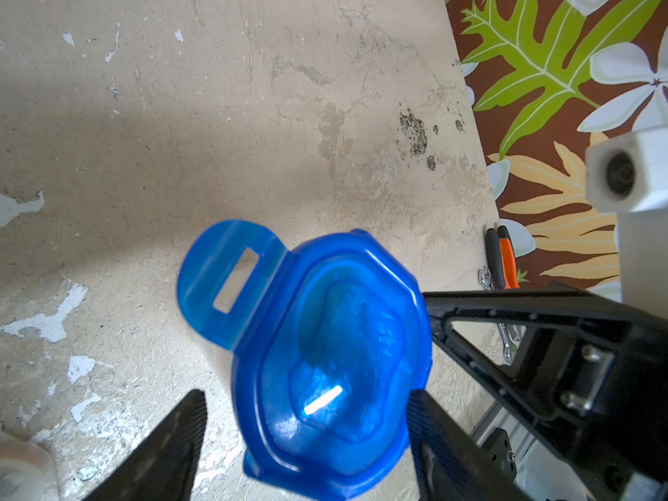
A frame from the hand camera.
The distance between the camera and the surface at column 138, row 468 comes out to 5.9 cm.
The distance between the camera and the surface at column 429, row 193 comes out to 37.7 cm.
The distance between the camera and the surface at column 622, row 411 comes out to 12.3 cm.
The distance between the camera and the surface at column 644, row 349 comes out to 11.9 cm.
The distance between the camera and the surface at column 143, row 242 comes out to 18.6 cm.
The distance between the camera and the surface at column 198, row 406 comes out to 8.6 cm.
